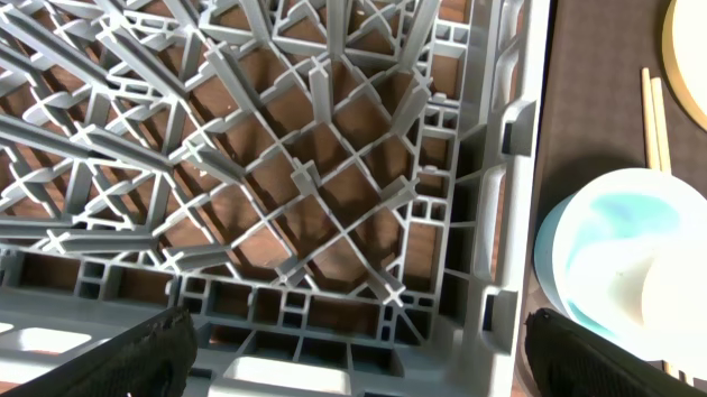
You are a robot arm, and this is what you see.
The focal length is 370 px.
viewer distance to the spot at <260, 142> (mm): 267
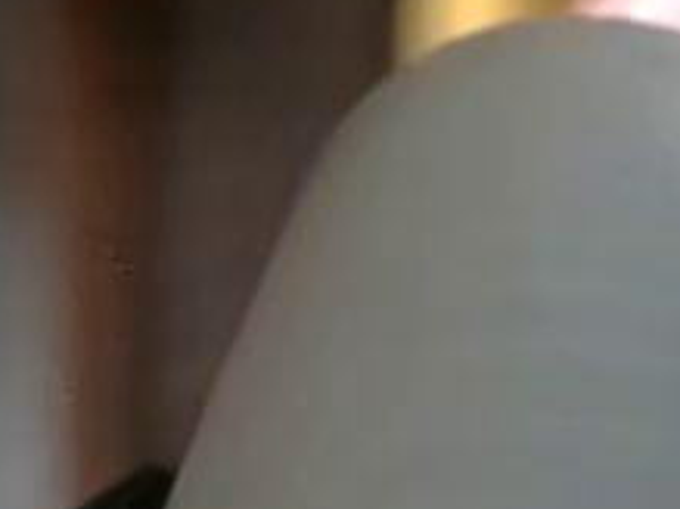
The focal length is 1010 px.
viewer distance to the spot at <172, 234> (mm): 284
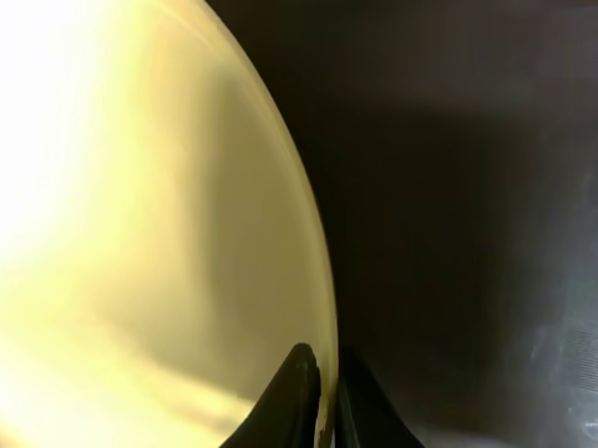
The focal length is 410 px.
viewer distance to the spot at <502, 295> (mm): 87
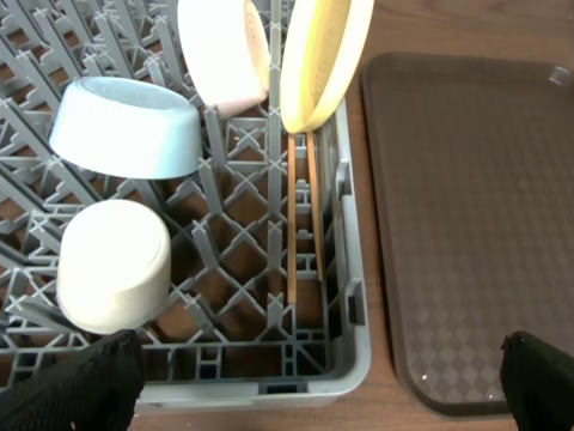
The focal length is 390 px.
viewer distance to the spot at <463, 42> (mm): 512
